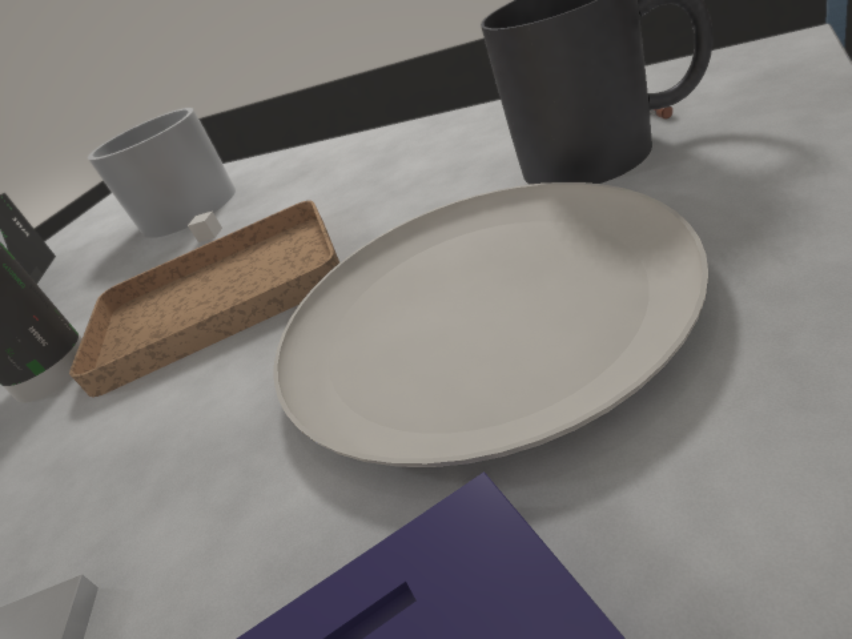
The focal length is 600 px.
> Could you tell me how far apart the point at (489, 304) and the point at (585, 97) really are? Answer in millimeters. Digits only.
134
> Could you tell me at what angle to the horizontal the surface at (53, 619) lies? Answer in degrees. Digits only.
0
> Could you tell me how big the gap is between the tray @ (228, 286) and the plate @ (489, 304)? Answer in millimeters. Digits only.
8
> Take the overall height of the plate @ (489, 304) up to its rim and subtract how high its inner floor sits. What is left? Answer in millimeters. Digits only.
12
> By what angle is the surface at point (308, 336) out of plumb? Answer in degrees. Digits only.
69
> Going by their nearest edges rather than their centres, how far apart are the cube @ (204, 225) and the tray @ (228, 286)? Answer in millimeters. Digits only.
56
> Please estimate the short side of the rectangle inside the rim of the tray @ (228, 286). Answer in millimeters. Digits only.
117
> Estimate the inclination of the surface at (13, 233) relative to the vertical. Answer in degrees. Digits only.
0
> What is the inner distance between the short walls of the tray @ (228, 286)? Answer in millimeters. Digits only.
170
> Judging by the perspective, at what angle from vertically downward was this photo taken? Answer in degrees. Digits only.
56
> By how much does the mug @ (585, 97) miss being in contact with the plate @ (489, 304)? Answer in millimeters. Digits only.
18
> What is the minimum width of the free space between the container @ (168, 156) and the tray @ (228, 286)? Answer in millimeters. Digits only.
113
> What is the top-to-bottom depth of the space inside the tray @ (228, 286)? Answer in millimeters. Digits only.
15
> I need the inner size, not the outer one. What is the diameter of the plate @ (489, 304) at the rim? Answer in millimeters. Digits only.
203
